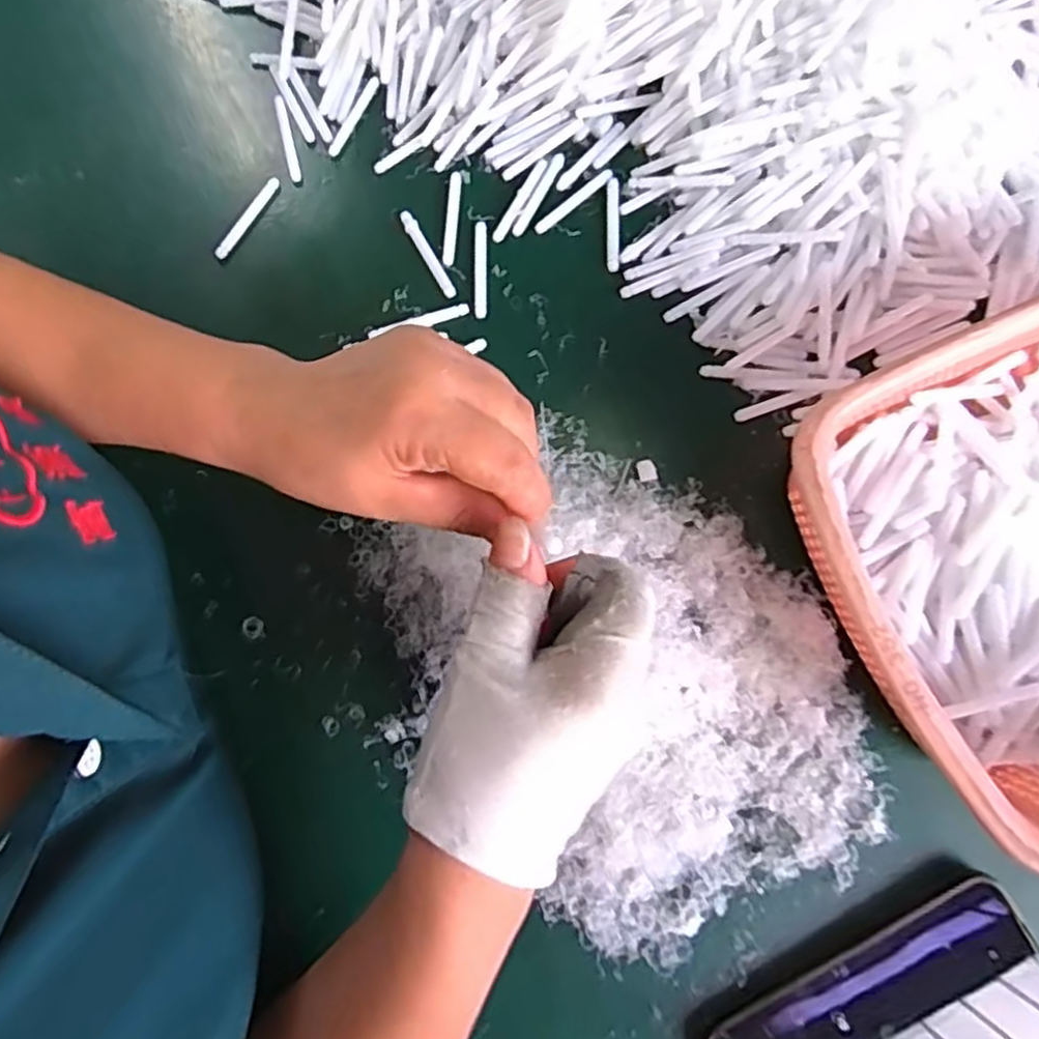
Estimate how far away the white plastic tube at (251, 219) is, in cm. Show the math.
Edges: (278, 178), (216, 260)
True size ≈ 6.1 cm
Size in pixels = sqrt((278 - 216)^2 + (260 - 178)^2) = 103 px
Focal length ≈ 740 px
Distance = focal length * true size / size in pixels = 740 * 6.1 / 103 = 43.8 cm
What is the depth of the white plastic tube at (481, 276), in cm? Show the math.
Edges: (480, 220), (480, 320)
True size ≈ 5.9 cm
Size in pixels = 320 - 220 = 100 px
Distance = focal length * true size / size in pixels = 740 * 5.9 / 100 = 43.7 cm
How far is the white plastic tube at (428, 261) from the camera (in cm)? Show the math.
Edges: (401, 211), (454, 298)
True size ≈ 6.0 cm
Size in pixels = sqrt((454 - 401)^2 + (298 - 211)^2) = 102 px
Distance = focal length * true size / size in pixels = 740 * 6.0 / 102 = 43.5 cm
